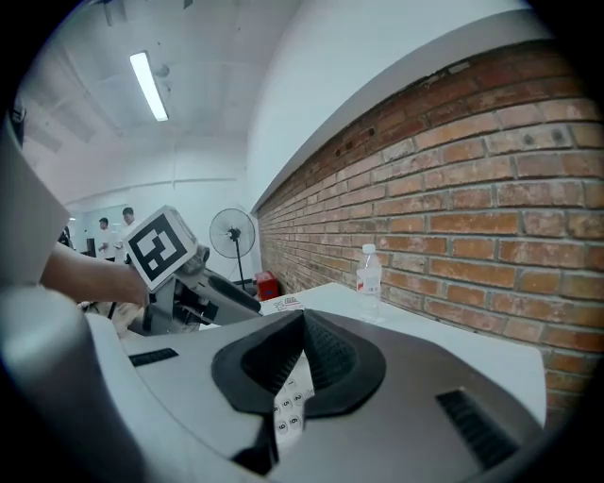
The point at [352, 301] — depth in centimetres? Tell me briefly.

Close to 50.6 cm.

The point at [235, 271]: more than 100 cm from the lens or not? Write 1 for yes and 0 for no.

1

In terms of distance from the camera, does the point at [263, 224] exceed the point at [289, 216]? Write 1 for yes and 0 for no.

1

Check which of the point at [325, 216] and the point at [332, 311] is farther from the camera. Answer in a sentence.

The farther one is the point at [325, 216].

